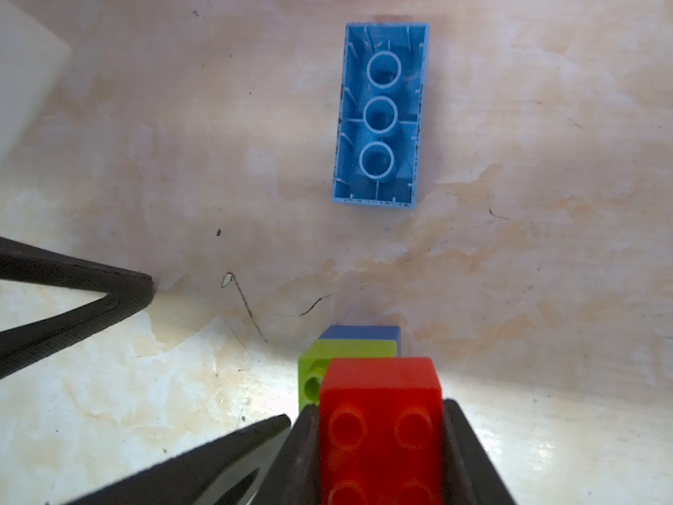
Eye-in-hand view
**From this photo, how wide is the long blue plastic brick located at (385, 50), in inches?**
About 1.3 inches.

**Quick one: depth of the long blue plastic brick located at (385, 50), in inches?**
About 5.3 inches.

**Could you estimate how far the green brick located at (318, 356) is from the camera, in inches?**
About 4.6 inches.

